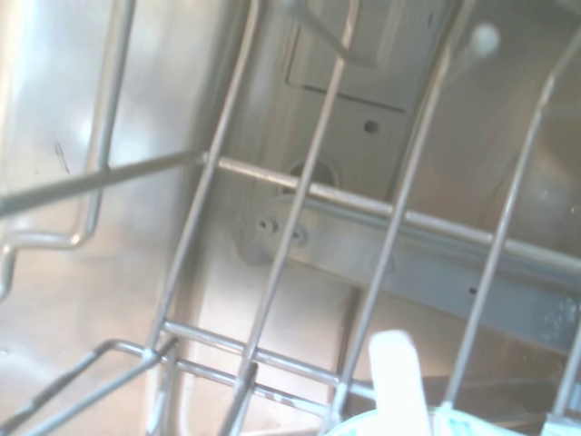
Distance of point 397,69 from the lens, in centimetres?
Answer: It's 28.7 centimetres away.
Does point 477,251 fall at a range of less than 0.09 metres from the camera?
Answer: No.
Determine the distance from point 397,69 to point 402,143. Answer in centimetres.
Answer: ~3.9 centimetres
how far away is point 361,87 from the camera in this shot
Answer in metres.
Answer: That's 0.290 metres.
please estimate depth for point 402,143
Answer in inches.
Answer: That's 11.7 inches.
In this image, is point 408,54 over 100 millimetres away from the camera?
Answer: Yes.
